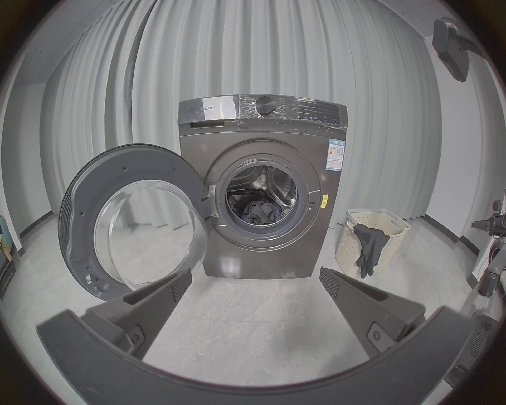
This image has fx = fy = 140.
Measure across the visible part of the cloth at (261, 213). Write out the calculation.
Physical size: about 11.6 cm
Edges: (260, 224), (264, 201)
Size in the image = sqrt((264 - 260)^2 + (224 - 201)^2) = 23 px
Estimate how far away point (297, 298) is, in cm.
57.6
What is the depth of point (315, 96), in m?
0.759
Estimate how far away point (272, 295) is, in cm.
60.4
